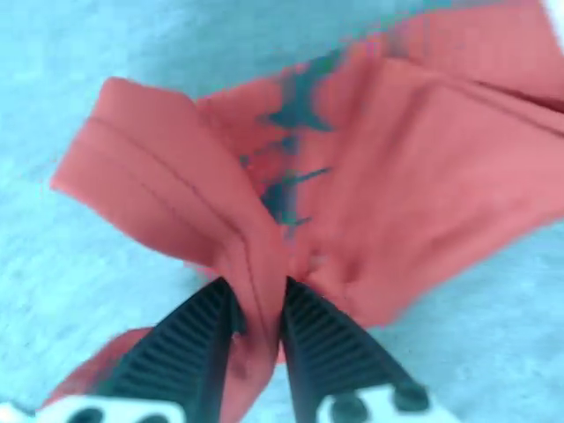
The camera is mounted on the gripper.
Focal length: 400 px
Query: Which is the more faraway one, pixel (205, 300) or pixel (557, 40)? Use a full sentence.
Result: Of pixel (205, 300) and pixel (557, 40), the more remote from the camera is pixel (557, 40).
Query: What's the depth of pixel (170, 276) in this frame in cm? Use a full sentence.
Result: Pixel (170, 276) appears at a camera distance of 21.0 centimetres.
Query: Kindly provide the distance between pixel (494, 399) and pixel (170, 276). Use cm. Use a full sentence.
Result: The real-world distance between pixel (494, 399) and pixel (170, 276) is approximately 19.4 centimetres.
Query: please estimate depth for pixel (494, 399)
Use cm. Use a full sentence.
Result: In this image, the depth of pixel (494, 399) is roughly 22.5 centimetres.
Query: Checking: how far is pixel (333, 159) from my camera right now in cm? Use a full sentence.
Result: Pixel (333, 159) is at a depth of 17.6 centimetres.
